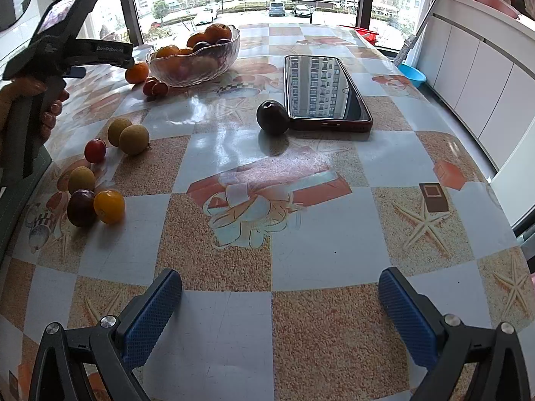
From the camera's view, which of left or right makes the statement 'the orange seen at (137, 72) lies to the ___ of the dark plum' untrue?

Right

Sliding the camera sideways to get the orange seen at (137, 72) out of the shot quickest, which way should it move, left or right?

Right

